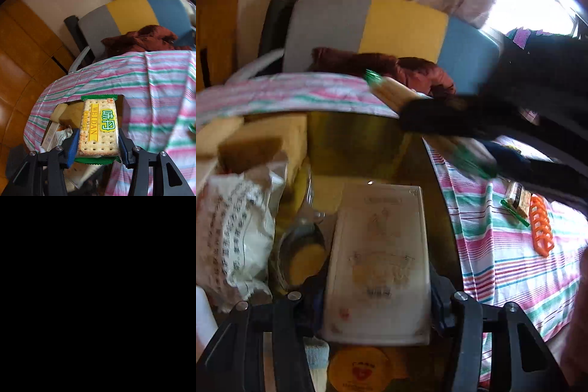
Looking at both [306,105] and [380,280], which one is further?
[306,105]

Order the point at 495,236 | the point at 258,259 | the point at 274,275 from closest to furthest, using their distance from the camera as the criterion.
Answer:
the point at 258,259, the point at 274,275, the point at 495,236

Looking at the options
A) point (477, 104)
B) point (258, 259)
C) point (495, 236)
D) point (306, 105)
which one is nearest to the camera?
point (477, 104)

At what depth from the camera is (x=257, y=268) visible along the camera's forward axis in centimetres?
8.2

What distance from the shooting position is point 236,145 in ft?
0.36

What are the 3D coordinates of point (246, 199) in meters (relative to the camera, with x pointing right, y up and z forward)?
(-0.083, 0.000, 0.082)

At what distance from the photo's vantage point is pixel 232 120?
0.437 feet

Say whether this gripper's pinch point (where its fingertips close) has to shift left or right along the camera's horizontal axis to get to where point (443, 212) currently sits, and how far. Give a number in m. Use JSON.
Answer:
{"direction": "right", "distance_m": 0.049}

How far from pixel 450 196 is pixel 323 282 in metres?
0.18

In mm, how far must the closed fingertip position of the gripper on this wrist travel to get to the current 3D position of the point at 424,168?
91

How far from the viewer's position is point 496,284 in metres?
0.16

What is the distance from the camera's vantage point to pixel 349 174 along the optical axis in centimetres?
19.9

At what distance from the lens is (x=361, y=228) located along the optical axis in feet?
0.31

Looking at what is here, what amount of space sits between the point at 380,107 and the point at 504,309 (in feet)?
1.04

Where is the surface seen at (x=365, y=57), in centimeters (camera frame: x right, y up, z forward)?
(-8.2, 50.3, 52.8)

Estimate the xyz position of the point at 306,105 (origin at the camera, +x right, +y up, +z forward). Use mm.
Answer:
(-134, 150, 250)

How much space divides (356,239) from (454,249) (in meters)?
0.07

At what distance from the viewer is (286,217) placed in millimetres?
147

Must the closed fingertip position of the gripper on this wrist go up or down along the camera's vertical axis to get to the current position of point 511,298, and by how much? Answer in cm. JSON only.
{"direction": "down", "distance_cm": 6.7}

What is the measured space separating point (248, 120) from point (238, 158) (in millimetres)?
69

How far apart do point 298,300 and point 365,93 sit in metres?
0.35

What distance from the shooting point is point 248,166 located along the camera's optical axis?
11.8 centimetres

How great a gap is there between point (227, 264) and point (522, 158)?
0.18 meters

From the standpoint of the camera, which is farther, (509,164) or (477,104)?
(509,164)

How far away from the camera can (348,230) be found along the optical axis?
0.09m

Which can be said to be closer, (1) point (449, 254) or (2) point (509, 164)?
(2) point (509, 164)

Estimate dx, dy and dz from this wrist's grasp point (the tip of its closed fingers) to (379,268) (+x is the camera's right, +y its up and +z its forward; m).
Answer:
(0.005, 0.011, -0.045)
